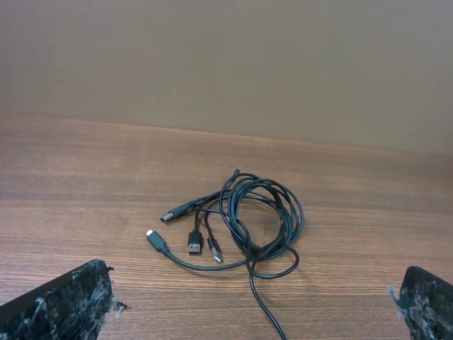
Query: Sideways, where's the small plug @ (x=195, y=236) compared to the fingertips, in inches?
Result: Best guess: 2.8 in left.
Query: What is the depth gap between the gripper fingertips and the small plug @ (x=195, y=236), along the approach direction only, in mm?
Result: 204 mm along the approach axis.
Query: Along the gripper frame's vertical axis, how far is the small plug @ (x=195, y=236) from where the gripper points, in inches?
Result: Move the gripper 5.7 in down.
